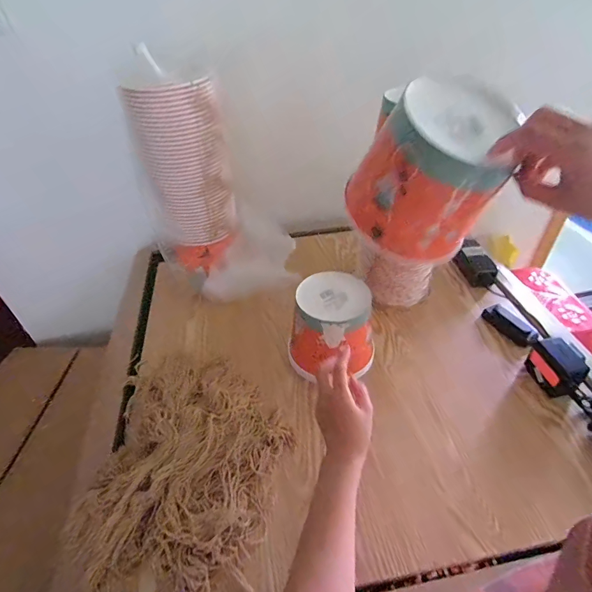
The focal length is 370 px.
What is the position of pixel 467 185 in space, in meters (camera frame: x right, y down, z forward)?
(0.159, -0.102, 0.347)

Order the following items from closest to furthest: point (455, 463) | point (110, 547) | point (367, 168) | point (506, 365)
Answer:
point (367, 168) → point (110, 547) → point (455, 463) → point (506, 365)

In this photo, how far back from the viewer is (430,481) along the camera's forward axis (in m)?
0.549

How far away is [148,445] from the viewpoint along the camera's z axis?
0.554m

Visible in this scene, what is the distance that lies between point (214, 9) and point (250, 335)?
0.657m

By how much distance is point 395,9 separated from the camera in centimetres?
64.9

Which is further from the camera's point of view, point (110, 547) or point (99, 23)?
point (99, 23)

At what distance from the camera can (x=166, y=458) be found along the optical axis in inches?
20.87

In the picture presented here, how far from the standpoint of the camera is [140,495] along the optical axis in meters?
0.498

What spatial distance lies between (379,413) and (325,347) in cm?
15.0

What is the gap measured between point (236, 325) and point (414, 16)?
654 mm

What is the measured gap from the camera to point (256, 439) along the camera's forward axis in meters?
0.583

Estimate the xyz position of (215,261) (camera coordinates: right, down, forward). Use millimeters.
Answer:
(-175, -76, 820)

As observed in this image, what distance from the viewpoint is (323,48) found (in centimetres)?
74.6

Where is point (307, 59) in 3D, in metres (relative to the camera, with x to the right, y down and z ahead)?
(0.024, -0.487, 0.768)

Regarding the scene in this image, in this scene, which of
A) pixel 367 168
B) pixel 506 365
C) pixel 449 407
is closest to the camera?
pixel 367 168

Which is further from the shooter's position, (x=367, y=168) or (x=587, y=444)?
(x=587, y=444)

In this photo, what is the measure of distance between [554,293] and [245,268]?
0.926m

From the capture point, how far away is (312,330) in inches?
24.68

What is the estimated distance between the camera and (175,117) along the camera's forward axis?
64.8cm

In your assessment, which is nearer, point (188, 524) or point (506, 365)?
point (188, 524)

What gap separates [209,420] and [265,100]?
68.0cm

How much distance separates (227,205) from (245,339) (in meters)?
0.279
